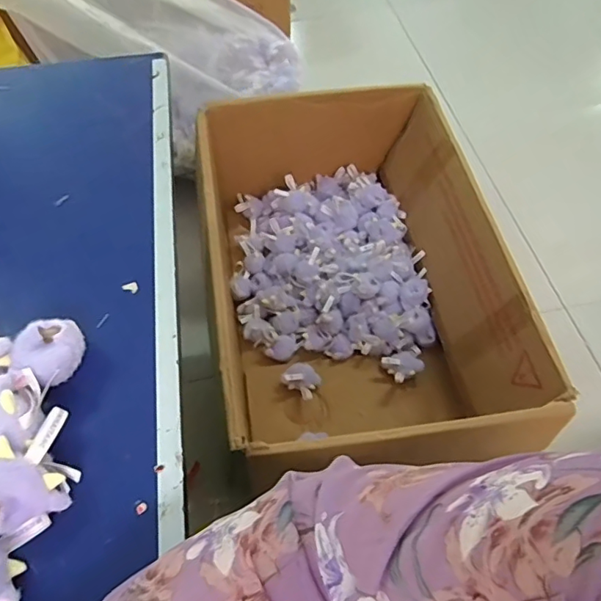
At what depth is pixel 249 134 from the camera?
3.587 ft

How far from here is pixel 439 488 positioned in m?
0.27

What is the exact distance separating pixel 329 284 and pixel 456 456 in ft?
1.35

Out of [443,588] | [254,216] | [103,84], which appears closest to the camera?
[443,588]

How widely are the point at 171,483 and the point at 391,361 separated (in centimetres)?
64.7

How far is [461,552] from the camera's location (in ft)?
0.78

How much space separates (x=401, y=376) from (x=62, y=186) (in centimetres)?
64.7

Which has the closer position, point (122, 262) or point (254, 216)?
point (122, 262)

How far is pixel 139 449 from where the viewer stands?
39.7 cm

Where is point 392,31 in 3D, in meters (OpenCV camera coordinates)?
(0.324, -0.949, 1.817)

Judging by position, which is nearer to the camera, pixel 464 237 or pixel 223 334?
pixel 223 334

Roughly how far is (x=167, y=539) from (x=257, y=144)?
914mm

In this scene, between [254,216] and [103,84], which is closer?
[103,84]

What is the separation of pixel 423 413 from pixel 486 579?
72.6cm

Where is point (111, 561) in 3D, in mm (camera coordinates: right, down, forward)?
(-136, 188, 357)

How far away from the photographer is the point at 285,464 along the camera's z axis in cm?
72.1

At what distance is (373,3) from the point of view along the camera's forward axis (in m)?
1.84

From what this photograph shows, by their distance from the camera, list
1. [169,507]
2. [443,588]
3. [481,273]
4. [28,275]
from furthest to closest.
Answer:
1. [481,273]
2. [28,275]
3. [169,507]
4. [443,588]

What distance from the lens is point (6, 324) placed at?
0.45 metres

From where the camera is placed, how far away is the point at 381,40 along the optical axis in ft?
6.41

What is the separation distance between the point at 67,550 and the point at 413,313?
757 millimetres

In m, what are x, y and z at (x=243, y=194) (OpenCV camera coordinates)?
(-0.133, -0.244, 1.173)

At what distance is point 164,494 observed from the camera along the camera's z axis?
38.1cm
